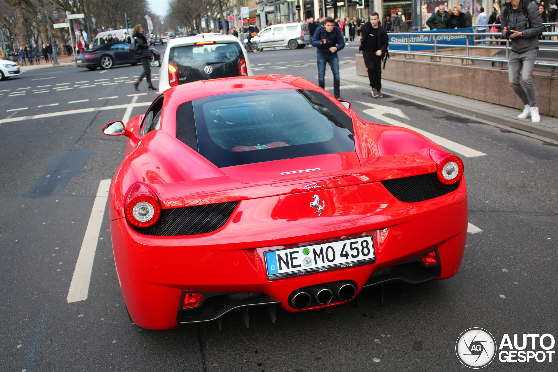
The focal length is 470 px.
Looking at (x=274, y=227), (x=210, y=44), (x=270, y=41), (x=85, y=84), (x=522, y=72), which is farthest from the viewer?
(x=270, y=41)

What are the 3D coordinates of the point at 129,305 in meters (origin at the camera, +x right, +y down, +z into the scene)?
(-0.78, 0.63, 2.48)

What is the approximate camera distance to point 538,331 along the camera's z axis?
2.51 m

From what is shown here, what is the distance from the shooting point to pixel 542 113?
7977 millimetres

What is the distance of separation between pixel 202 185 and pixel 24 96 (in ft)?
55.1

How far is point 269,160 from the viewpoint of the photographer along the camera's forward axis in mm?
2646

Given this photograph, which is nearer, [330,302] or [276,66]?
[330,302]

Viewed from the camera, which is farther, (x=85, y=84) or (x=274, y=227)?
(x=85, y=84)

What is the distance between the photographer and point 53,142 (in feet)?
28.3

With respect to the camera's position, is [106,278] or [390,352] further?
[106,278]

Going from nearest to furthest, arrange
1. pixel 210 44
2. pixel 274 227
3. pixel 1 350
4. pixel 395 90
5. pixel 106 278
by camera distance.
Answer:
pixel 274 227 < pixel 1 350 < pixel 106 278 < pixel 210 44 < pixel 395 90

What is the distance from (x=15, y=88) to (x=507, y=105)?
18921 mm

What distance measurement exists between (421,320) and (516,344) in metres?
0.48

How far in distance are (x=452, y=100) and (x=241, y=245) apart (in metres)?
9.03

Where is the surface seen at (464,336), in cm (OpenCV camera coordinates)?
(99, 80, 252)

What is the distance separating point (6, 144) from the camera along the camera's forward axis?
8.71 metres

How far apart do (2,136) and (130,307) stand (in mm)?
8650

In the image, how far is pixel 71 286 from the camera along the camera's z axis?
134 inches

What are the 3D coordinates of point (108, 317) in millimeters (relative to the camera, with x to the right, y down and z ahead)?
(-1060, 818, 2945)

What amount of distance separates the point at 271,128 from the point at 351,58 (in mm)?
20881

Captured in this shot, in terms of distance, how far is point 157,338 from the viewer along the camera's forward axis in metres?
2.68

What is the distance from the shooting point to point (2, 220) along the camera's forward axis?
4.88 m

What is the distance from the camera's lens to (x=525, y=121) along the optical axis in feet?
24.8
